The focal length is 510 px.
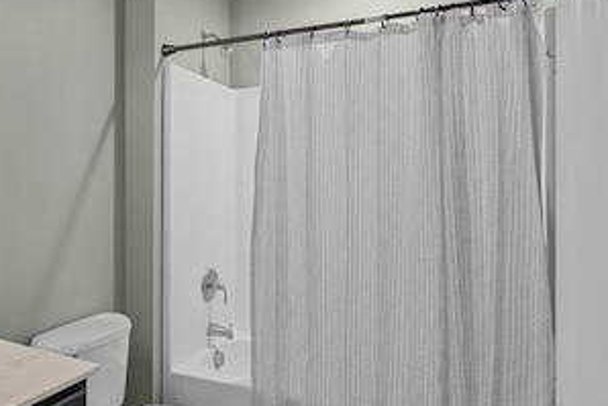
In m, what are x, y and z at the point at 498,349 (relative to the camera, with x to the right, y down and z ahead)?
(0.64, 0.51, 2.05)

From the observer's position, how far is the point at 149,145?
2.31 meters

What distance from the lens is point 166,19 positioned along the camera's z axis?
2.41 meters

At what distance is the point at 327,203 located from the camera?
2235 millimetres

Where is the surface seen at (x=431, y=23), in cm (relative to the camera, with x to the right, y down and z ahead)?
(44, -69, 212)

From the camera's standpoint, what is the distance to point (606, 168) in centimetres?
63

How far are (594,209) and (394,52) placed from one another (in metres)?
1.60

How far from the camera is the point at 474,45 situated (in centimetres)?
208

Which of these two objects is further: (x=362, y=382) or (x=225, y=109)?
(x=225, y=109)

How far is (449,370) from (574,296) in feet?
4.58

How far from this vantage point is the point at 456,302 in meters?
2.09

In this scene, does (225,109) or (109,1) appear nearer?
(109,1)

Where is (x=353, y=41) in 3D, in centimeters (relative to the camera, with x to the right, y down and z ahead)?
(17, -66, 219)

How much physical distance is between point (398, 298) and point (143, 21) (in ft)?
5.45

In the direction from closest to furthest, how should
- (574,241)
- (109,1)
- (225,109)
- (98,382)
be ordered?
(574,241) → (98,382) → (109,1) → (225,109)

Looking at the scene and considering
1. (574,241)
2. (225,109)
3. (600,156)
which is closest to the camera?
(600,156)

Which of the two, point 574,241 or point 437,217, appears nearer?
point 574,241

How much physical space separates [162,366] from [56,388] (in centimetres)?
127

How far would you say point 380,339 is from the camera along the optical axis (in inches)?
85.6

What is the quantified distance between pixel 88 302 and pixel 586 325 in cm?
193

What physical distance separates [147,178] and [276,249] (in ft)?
2.24

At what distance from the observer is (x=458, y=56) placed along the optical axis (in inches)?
82.6

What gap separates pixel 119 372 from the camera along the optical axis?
204 cm
